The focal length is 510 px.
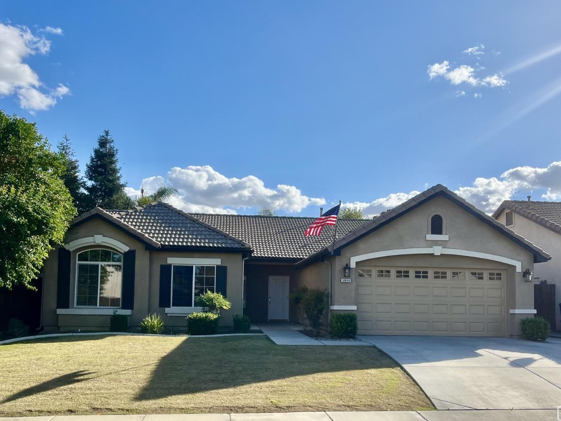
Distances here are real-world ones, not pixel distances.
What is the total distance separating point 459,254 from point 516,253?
1.96 m

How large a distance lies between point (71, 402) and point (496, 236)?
1365cm

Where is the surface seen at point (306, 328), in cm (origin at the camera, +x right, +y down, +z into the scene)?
(93, 425, 1857)

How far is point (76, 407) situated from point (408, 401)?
5614mm

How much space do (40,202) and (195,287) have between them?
6134 millimetres

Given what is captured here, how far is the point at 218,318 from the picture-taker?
643 inches

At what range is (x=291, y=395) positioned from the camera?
30.0ft

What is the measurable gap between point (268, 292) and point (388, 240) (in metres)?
8.50

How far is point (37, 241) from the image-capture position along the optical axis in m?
14.5

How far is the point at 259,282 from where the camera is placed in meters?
23.4

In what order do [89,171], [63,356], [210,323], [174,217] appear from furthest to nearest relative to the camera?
[89,171]
[174,217]
[210,323]
[63,356]

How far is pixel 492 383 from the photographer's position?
10351 mm

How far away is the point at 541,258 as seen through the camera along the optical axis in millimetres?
16934

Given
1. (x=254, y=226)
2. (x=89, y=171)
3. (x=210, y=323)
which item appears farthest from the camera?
(x=89, y=171)

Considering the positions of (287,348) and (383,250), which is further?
(383,250)

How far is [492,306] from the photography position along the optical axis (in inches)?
667

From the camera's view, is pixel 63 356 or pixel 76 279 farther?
pixel 76 279

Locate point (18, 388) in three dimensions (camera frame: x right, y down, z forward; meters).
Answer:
(-4.68, 3.18, 9.12)

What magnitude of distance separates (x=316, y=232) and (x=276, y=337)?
4.30m

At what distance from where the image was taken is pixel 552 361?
12.5 metres

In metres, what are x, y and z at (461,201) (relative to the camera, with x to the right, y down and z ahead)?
(5.82, -0.30, 16.60)

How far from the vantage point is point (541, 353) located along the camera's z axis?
1351 cm

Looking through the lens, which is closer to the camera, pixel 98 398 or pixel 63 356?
pixel 98 398
